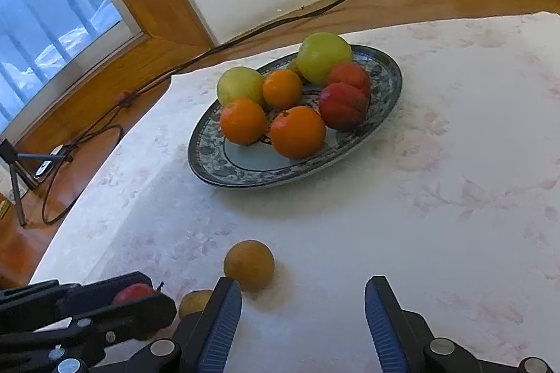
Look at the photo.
### If you walked around to the far side and faced the camera, would the brownish-yellow round fruit at (x=249, y=262) be on your left or right relative to the red apple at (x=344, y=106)?
Right

### Project the centers of the red apple and the brownish-yellow round fruit at (x=249, y=262) onto the image's horizontal axis. Which end of the resulting interval, right or left, comes from the red apple?
Right

